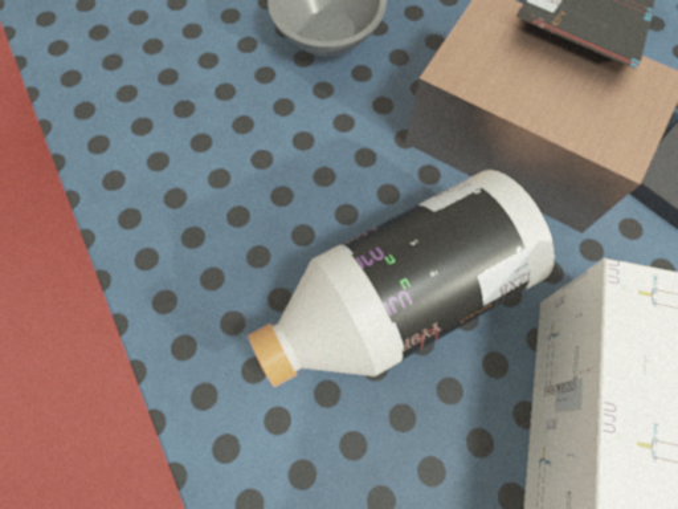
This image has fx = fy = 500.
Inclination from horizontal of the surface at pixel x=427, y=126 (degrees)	90
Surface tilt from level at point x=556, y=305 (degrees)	90
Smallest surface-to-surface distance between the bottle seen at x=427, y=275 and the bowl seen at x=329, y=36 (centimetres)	12
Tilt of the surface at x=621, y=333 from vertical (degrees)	90
